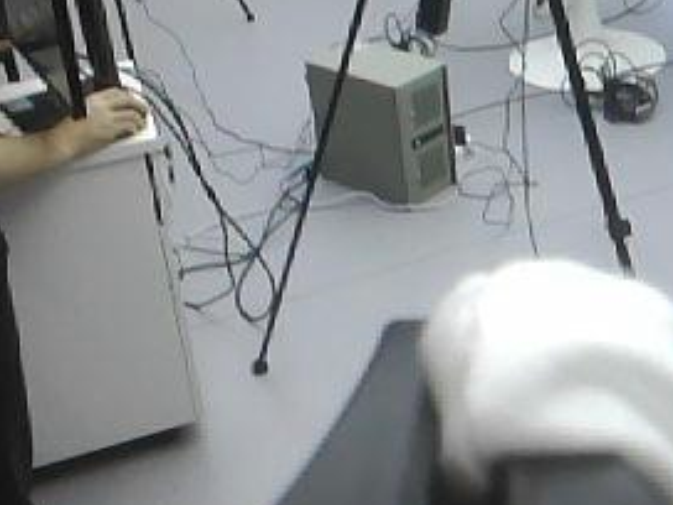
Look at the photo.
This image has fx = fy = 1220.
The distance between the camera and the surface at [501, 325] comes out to 0.1m.
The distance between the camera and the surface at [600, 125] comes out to 3.0m.
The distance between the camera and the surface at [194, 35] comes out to 3.8m.
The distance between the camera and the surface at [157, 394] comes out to 2.2m.
